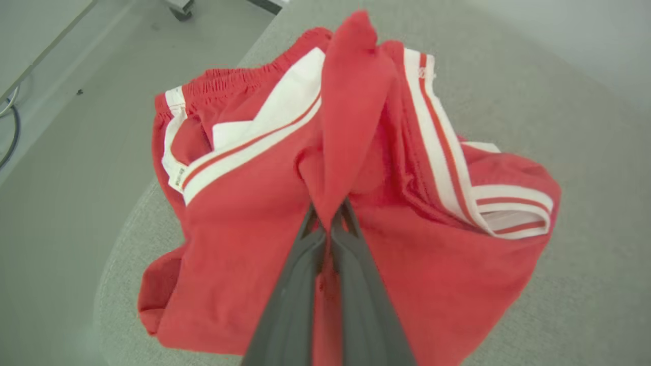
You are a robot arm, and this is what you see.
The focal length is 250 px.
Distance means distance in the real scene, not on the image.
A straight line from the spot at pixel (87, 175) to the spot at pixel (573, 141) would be 83.2 centimeters long.
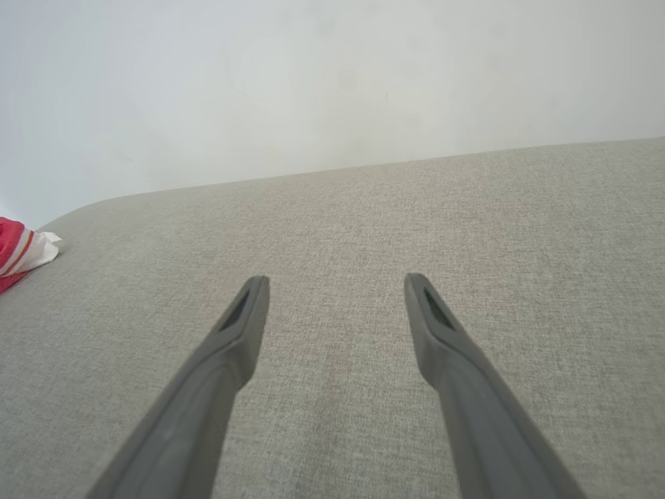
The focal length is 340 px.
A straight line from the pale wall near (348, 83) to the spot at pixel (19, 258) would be 44.6 centimeters long.
